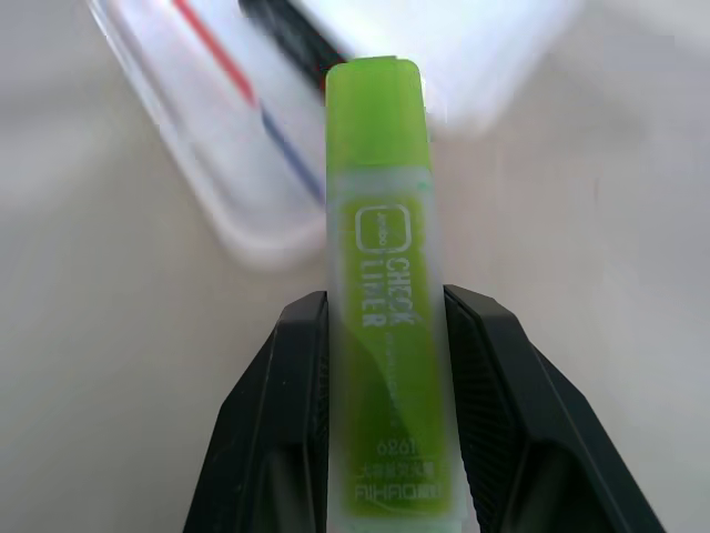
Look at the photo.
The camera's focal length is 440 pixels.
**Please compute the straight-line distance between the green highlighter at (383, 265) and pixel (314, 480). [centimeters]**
Approximately 4.0 centimeters.

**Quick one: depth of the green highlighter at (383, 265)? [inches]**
Roughly 3.3 inches from the viewpoint.

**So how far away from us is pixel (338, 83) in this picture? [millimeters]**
Approximately 102 millimeters.

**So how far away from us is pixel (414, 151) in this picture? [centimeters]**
It's 9.4 centimeters away.

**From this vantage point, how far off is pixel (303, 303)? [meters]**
Pixel (303, 303) sits about 0.085 meters away.

